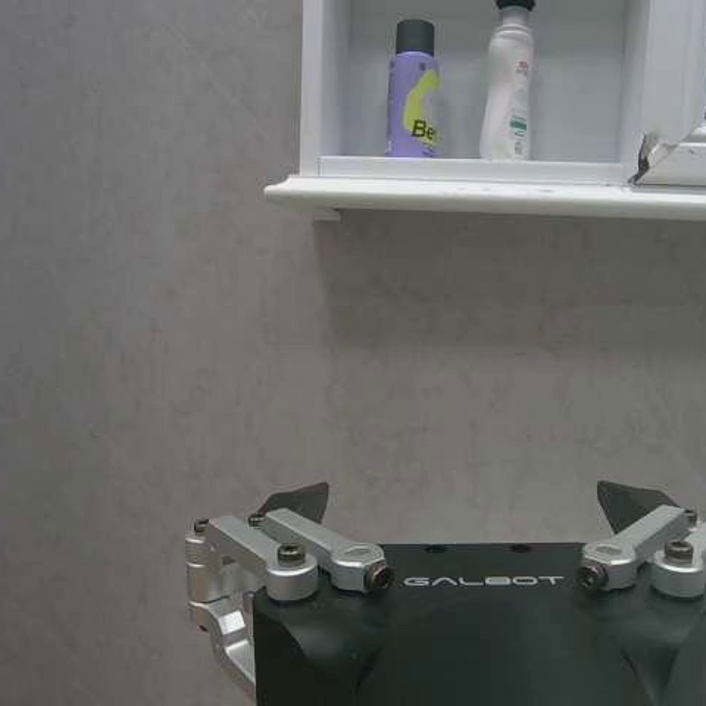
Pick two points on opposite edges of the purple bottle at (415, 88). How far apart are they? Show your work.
Physical span ≈ 4.3 cm
Edge pixels: (390, 88), (437, 88)
Span in pixels = 437 − 390 = 47 px
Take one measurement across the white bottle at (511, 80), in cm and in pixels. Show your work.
Physical span ≈ 3.6 cm
Edge pixels: (489, 79), (530, 81)
Span in pixels = √((530 − 489)² + (81 − 79)²) = 41 px
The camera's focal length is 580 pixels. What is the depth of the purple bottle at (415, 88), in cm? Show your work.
Depth = focal length × physical span ÷ span in pixels = 580 × 4.3 ÷ 47 = 53.1 cm
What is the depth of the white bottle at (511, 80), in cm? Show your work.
Depth = focal length × physical span ÷ span in pixels = 580 × 3.6 ÷ 41 = 50.9 cm
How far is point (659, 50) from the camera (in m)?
0.452
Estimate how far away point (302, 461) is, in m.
0.627
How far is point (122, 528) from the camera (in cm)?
66.1
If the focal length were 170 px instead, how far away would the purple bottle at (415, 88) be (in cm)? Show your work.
Depth = focal length × physical span ÷ span in pixels = 170 × 4.3 ÷ 47 = 15.6 cm
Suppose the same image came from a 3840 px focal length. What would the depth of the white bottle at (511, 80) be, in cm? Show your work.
Depth = focal length × physical span ÷ span in pixels = 3840 × 3.6 ÷ 41 = 337.2 cm
